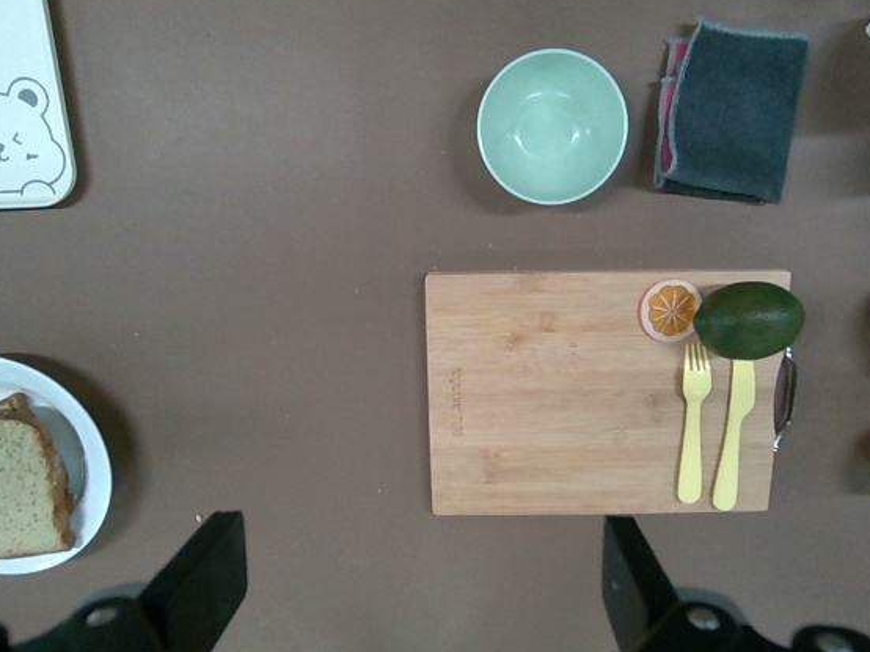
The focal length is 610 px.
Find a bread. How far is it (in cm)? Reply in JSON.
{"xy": [18, 503], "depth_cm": 55.5}
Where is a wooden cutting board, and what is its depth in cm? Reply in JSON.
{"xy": [555, 401], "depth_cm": 57.2}
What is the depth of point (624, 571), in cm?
12.6
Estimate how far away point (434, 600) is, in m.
0.630
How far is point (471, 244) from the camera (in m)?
0.558
